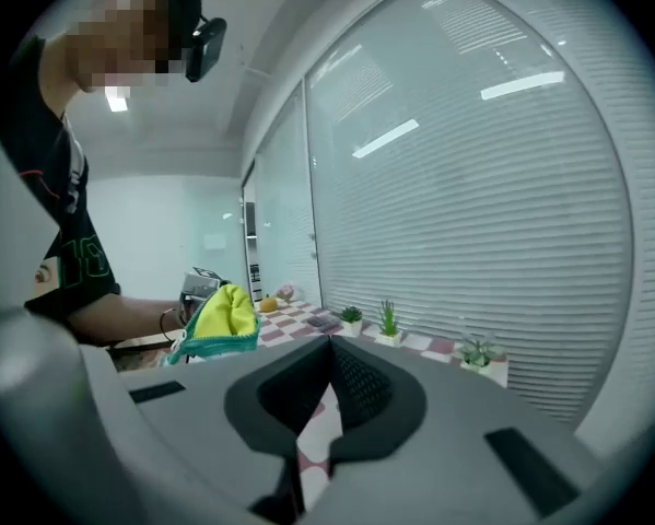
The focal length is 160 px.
What's the distance from my viewpoint to the teal fabric pencil pouch @ x=221, y=317? Answer in a sentence. The depth is 0.159 metres.
Find the distance between the spot at x=219, y=128 and the camera. Tell me briefly. Approximately 2.002 metres.
How do the spot at x=270, y=289 and the spot at x=384, y=151 compare, which is closer to the camera? Tell me briefly. The spot at x=384, y=151.
Which is farther from the spot the photo was taken from, the spot at x=246, y=301 or the spot at x=308, y=172? Answer in a sentence. The spot at x=308, y=172 is more distant.
Find the distance between the spot at x=270, y=289 and the teal fabric pencil pouch @ x=221, y=317. Answer in a sentence. That's roughly 1.394 metres.
what is distance of the spot at x=188, y=242 to the camera
Tell me briefly. 1.884 metres or so.
